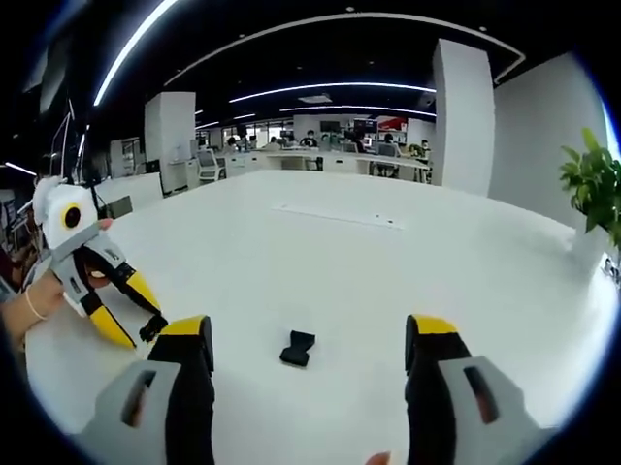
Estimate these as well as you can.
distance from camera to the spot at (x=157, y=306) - 15 centimeters.
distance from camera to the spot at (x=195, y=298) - 18 centimeters.
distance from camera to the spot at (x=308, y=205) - 47 centimeters.
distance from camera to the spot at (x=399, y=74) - 284 centimeters.
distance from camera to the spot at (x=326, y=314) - 17 centimeters.
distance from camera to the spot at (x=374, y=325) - 16 centimeters.
